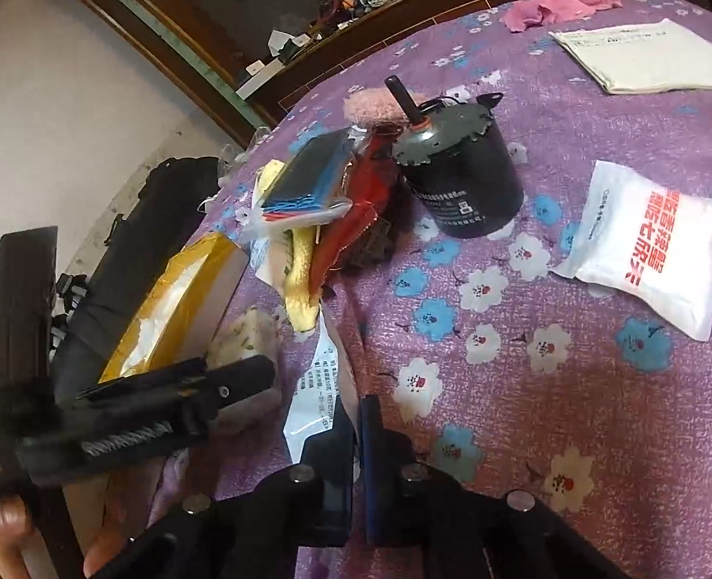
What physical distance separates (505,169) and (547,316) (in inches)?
2.96

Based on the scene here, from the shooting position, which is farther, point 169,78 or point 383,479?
point 169,78

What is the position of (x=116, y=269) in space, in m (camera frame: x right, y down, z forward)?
(-0.926, -0.096, 1.079)

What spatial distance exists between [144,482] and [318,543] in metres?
0.21

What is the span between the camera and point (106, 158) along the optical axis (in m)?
1.21

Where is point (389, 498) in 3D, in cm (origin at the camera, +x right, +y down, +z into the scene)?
(0.8, 5.0, 7.0)

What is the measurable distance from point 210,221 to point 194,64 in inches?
57.79

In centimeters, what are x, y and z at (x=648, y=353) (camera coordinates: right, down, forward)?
(10.3, 2.0, 8.5)

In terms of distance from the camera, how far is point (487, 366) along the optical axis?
0.411 ft

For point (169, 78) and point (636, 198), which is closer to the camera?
point (636, 198)

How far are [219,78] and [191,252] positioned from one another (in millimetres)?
1539

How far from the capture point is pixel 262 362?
0.17 m

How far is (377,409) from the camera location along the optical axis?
4.51 inches

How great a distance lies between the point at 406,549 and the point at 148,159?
1.84 meters

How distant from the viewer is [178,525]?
0.175 feet

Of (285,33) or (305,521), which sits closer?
(305,521)

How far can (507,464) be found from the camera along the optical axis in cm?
9.7

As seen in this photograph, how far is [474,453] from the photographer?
0.11 m

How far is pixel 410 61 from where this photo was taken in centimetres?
44.4

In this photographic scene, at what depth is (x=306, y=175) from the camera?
0.18 metres

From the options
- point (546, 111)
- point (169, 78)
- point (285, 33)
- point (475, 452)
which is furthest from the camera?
point (169, 78)

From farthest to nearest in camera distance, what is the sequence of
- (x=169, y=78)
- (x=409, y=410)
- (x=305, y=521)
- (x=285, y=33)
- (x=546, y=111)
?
(x=169, y=78) → (x=285, y=33) → (x=546, y=111) → (x=409, y=410) → (x=305, y=521)

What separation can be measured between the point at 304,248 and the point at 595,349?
162 millimetres
